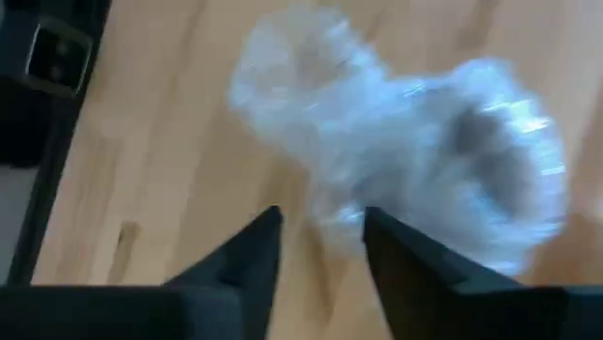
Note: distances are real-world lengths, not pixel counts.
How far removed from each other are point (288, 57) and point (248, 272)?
0.183 meters

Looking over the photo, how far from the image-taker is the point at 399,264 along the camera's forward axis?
7.7 centimetres

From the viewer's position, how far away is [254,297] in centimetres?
6.5

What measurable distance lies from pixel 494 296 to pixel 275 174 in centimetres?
18.7

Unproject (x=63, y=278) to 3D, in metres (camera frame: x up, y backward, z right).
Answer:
(-0.088, -0.251, -0.194)

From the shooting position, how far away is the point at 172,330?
0.036 metres

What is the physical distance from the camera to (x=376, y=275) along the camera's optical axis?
9.3 centimetres

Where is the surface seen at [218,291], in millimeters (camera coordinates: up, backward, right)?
(-18, -46, -12)

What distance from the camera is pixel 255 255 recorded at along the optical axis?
0.068 m

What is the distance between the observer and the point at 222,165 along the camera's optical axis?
0.752 ft

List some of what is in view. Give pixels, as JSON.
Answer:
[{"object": "wrap", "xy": [428, 142]}]

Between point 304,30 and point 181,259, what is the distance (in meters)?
0.192

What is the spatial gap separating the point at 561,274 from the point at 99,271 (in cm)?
34.7

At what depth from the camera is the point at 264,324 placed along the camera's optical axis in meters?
0.078

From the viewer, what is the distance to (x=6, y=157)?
9.49 inches
